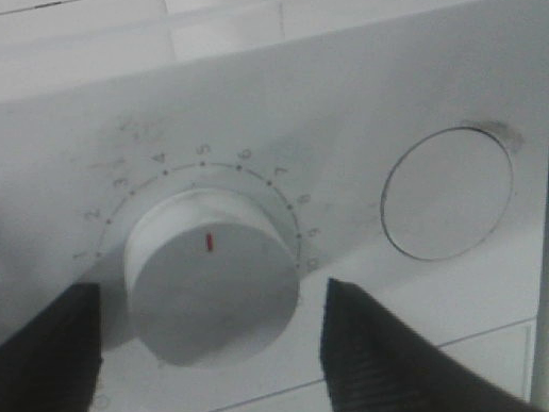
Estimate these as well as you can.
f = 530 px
Q1. depth from camera for the flat round white disc at [448, 195]
Answer in a sentence.
A1. Relative to the camera, the flat round white disc at [448, 195] sits at a depth of 13.4 centimeters.

Q2. Is the flat round white disc at [448, 195] more than 2 centimeters wide, edge to edge?
A2. yes

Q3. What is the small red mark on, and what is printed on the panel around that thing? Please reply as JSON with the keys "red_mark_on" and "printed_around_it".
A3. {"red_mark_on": "the round knob", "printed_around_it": "numbers and dots"}

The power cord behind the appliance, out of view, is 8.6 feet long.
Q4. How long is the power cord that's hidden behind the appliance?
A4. The power cord is 8.6 feet long.

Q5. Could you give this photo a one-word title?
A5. Dial

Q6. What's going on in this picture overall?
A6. A close-up shows a pale control panel, tilted in the frame, with a round knob surrounded by an arc of numbers and dots. A flat circular piece is set into the panel to the right. Two dark, blurry shapes, probably the gripper's fingers, poke in from the bottom.

